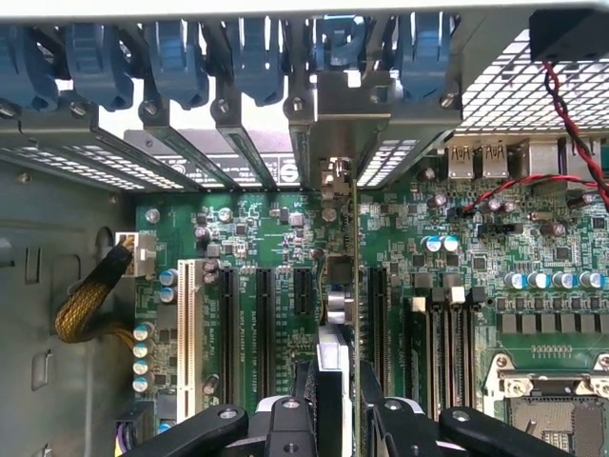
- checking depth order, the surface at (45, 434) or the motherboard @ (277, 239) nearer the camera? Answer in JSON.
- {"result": "surface at (45, 434)"}
